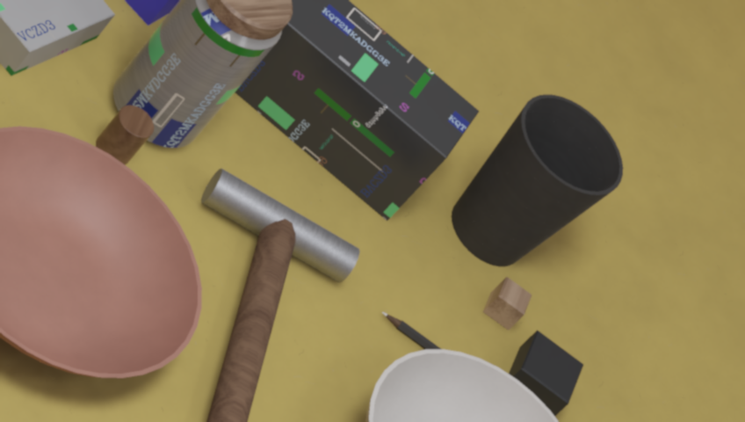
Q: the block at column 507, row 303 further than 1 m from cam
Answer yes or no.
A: Yes
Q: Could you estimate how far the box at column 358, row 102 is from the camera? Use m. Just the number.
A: 2.10
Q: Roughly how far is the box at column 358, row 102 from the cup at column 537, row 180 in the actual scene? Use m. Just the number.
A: 0.13
